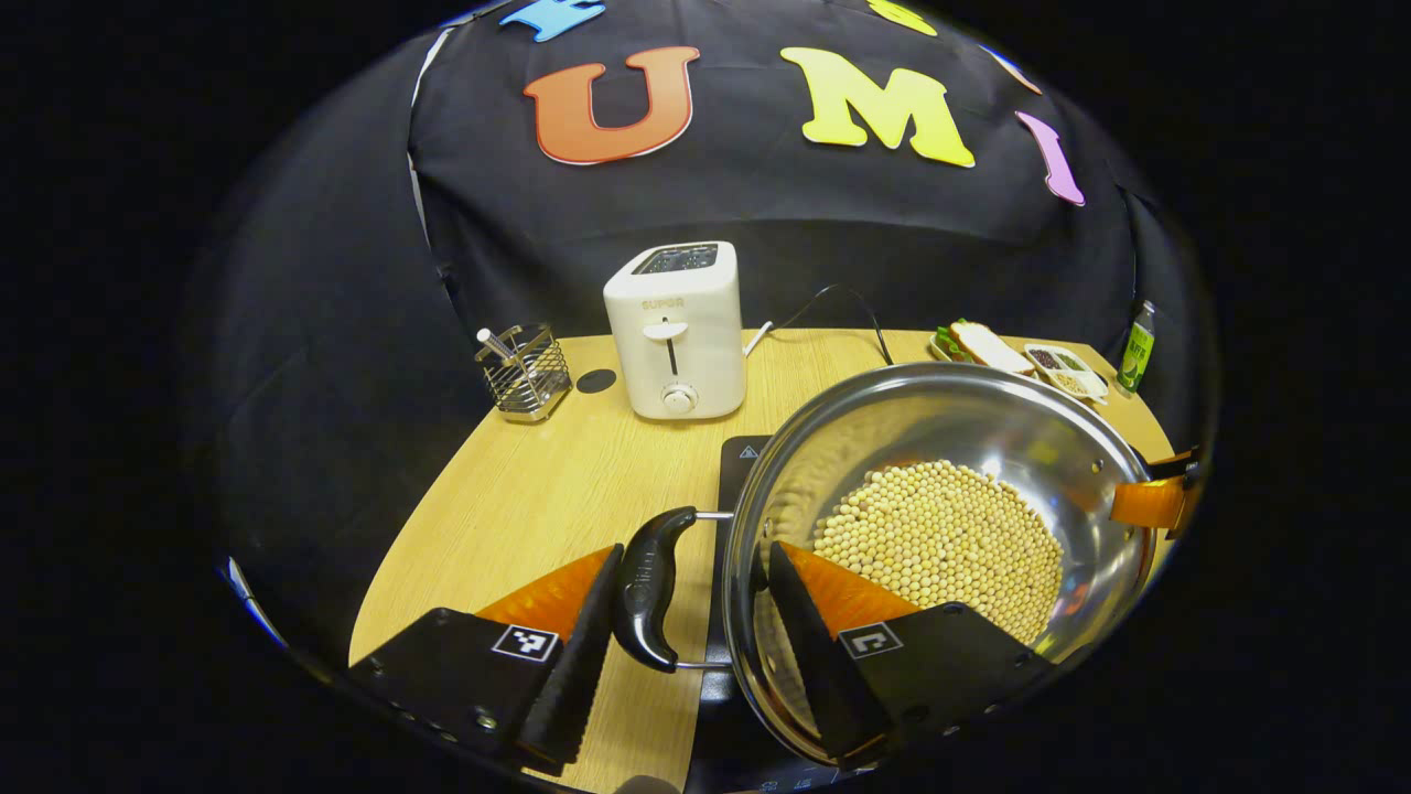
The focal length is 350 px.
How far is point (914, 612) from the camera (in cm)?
6.8
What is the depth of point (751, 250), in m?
0.488
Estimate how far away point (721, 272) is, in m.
0.274
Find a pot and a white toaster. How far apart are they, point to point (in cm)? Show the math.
Pot: pixel (972, 415), depth ≈ 19.5 cm
White toaster: pixel (674, 290), depth ≈ 26.4 cm
Offset in the image plane ≈ 23.9 cm
Depth offset = 26.4 - 19.5 = 6.9 cm
Distance = sqrt(offset in the image plane^2 + depth offset^2) = sqrt(23.9^2 + 6.9^2) = 24.9 cm
